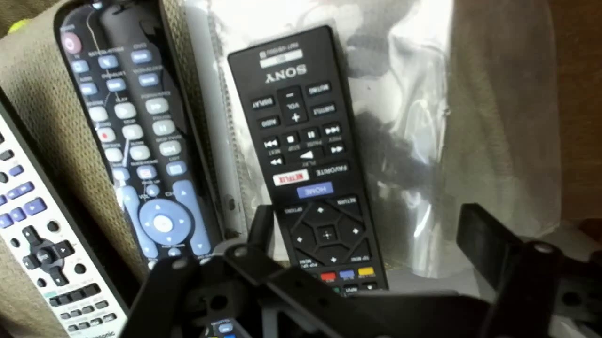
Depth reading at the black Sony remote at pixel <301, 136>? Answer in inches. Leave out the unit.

5.9

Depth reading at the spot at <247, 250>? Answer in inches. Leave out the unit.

4.5

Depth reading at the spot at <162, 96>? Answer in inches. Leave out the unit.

5.7

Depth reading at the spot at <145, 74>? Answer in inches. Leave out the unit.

5.6

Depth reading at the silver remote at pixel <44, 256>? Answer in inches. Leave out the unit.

7.6

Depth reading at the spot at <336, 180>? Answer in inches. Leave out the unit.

6.1

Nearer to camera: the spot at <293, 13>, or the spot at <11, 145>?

spot at <293, 13>

